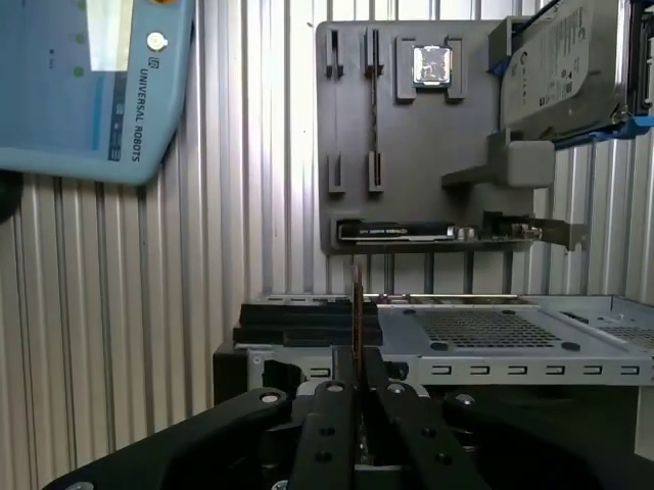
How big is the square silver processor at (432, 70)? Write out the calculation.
Actual size ≈ 3.7 cm
Edges: (432, 45), (432, 87)
Size in the image = 87 - 45 = 42 px
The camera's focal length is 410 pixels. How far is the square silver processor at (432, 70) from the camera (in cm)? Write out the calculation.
Distance from the camera = focal length × actual size / size in the image = 410 × 3.7 / 42 = 36.1 cm
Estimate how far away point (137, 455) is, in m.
0.081
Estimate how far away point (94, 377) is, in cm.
39.9
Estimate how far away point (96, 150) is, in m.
0.352
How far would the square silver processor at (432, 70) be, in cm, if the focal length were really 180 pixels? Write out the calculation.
Distance from the camera = focal length × actual size / size in the image = 180 × 3.7 / 42 = 15.9 cm
